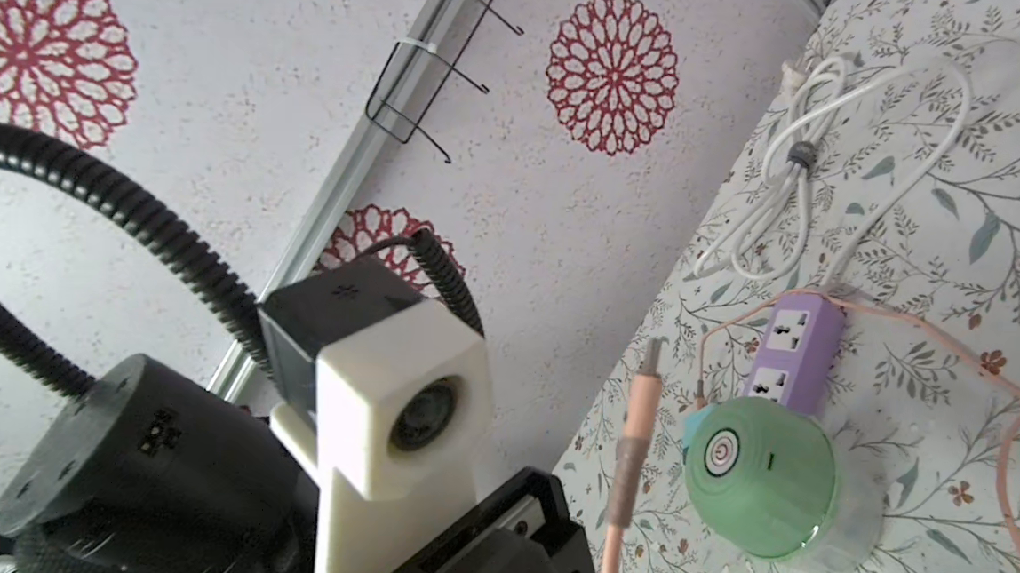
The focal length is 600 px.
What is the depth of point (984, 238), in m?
0.42
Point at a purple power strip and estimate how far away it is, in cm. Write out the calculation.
Location: (803, 331)
Opposite edges: (761, 340), (832, 362)
Size in the image = sqrt((832 - 761)**2 + (362 - 340)**2) = 74 px
Real size ~ 5.6 cm
Depth = focal length * real size / size in the image = 600 * 5.6 / 74 = 45.4 cm
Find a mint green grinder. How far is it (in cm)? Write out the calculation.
Location: (774, 495)
Opposite edges: (688, 442), (878, 534)
Size in the image = sqrt((878 - 688)**2 + (534 - 442)**2) = 211 px
Real size ~ 12.9 cm
Depth = focal length * real size / size in the image = 600 * 12.9 / 211 = 36.7 cm
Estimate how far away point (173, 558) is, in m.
0.17
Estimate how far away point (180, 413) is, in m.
0.16
